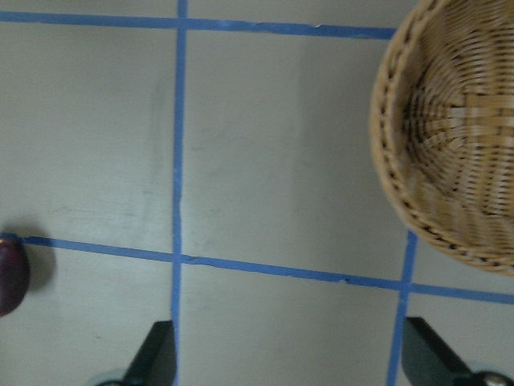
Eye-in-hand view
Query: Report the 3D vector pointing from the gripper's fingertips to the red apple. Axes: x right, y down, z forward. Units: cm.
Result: (-27.7, 2.6, 24.4)
